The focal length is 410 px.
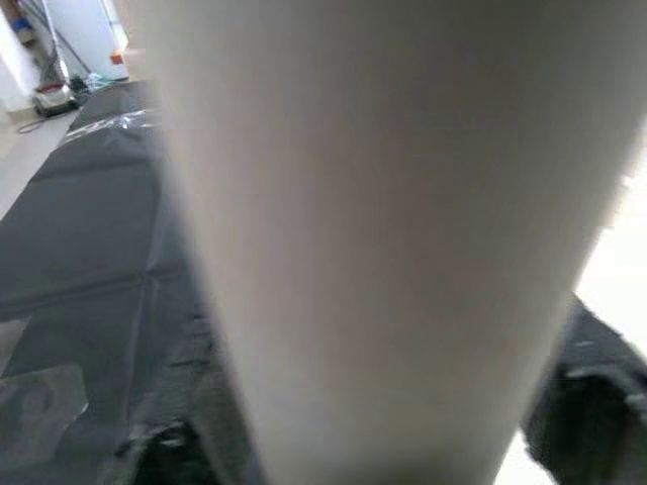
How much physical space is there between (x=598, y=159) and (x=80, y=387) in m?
0.245

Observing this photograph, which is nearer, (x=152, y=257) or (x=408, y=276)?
(x=408, y=276)

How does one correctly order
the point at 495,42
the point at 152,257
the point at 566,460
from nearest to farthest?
the point at 495,42, the point at 566,460, the point at 152,257

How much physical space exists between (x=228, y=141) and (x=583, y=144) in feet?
0.127

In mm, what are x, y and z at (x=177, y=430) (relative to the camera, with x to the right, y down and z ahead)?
(-20, 27, 56)

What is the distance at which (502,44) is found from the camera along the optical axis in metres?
0.038

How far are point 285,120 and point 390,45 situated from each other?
0.012 metres

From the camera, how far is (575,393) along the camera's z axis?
6.1cm

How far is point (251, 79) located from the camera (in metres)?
0.041

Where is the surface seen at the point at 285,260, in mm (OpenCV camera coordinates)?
(-5, 3, 49)

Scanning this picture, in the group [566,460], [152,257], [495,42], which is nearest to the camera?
[495,42]

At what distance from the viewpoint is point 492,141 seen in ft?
0.139

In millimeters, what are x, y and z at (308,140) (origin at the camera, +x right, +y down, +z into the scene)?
(-2, -10, 42)

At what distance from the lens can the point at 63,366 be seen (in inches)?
8.72

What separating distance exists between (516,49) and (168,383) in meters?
0.062

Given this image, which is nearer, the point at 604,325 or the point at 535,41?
the point at 535,41

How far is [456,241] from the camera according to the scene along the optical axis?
0.047m

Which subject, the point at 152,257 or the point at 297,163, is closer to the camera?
the point at 297,163

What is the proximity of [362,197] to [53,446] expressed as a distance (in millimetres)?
218

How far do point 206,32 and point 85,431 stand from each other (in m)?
0.215

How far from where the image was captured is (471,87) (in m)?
0.040

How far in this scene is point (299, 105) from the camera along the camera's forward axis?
41mm

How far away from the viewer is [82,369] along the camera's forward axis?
21.9 centimetres
